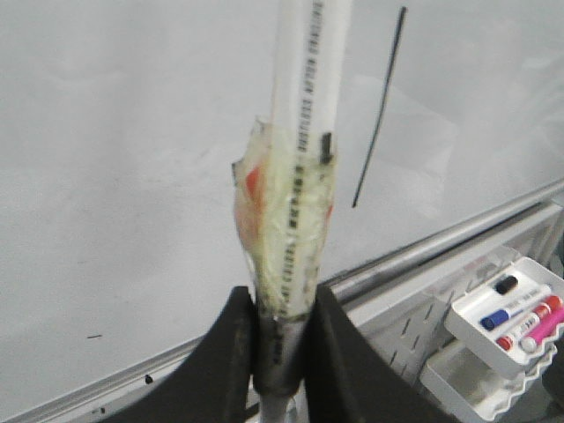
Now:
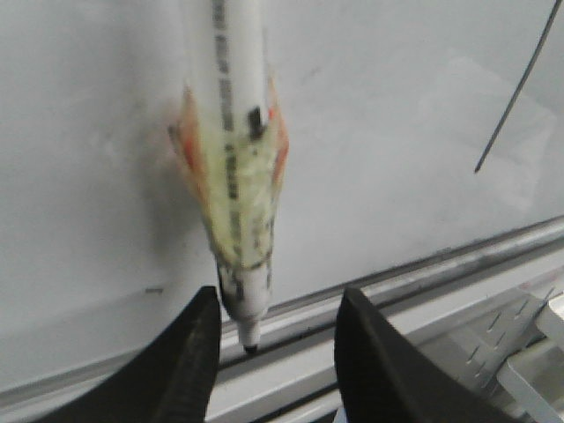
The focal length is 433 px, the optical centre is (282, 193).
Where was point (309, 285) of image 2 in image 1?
hidden
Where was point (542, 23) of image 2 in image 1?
[384, 97]
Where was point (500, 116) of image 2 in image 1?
[365, 165]
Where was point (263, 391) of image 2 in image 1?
hidden
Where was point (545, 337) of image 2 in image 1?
[454, 338]
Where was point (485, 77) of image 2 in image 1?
[346, 140]
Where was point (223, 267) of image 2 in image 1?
moved
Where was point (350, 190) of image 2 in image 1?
hidden
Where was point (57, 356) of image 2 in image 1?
[14, 396]
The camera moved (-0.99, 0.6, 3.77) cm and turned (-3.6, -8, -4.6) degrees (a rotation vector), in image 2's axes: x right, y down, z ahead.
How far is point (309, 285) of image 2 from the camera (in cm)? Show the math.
In image 1: hidden, so can't triangulate
Depth by eye ≈ 15.6 cm
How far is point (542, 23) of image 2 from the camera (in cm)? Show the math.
In image 1: (384, 97)
Lens distortion: small
Corrected for the turn = (384, 97) rotated by (3.6, 8, 4.6) degrees = (462, 74)
Parallax in x = 462 - 542 = -80 px
Pixels from centre = 462 - 282 = 180 px
Depth = (focal length * move right - pixels from centre * move ahead) / parallax = (433 * (-0.99) - 180 * 3.77) / (-80) = (-428.67 - 678.6) / (-80) = -1107.27 / (-80) = 13.8 cm
